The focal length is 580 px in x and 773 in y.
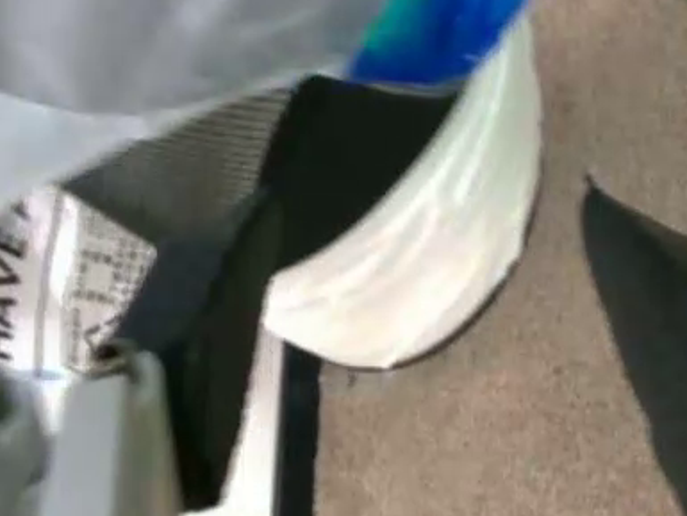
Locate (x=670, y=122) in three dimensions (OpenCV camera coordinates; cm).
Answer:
(24.2, -7.5, 40.8)

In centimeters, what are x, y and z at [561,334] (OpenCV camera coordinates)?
(17.3, 4.5, 44.8)

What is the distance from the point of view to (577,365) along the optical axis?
435 mm

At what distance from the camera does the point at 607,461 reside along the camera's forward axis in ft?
1.335

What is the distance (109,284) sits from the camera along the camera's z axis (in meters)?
0.447

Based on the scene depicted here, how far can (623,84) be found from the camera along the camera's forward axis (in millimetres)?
438

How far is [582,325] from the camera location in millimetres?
435

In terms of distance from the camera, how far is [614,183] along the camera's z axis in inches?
17.05

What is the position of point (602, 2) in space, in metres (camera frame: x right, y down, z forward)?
(0.216, -0.159, 0.461)

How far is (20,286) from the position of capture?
41.1cm

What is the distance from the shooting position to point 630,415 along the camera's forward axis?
1.314ft

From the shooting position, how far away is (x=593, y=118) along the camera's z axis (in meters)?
0.453
